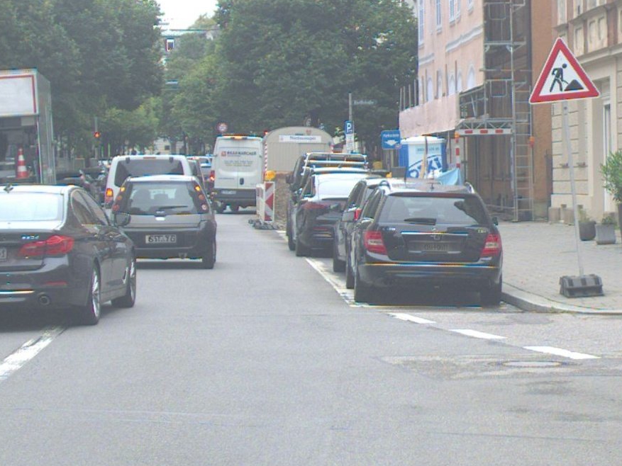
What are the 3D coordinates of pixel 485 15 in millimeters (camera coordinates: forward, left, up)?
(67567, -4864, 6024)

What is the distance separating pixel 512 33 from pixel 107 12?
12.3 meters

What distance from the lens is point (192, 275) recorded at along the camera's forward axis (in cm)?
3499

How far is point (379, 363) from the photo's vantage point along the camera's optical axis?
63.7 feet

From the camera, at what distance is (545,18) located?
6701 centimetres

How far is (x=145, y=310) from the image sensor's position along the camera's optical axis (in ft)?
88.9

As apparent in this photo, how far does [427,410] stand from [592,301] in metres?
11.9

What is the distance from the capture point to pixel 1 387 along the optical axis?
58.9ft

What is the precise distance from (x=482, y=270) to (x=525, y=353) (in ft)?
26.4

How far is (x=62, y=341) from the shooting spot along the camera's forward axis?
2263cm

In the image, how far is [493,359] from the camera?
64.0ft

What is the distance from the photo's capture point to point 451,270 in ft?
92.6

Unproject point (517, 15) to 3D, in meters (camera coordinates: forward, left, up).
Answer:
(71.84, -6.11, 6.39)

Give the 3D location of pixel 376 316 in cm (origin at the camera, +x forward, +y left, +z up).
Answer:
(2591, -70, -88)

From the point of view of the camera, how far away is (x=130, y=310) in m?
27.3
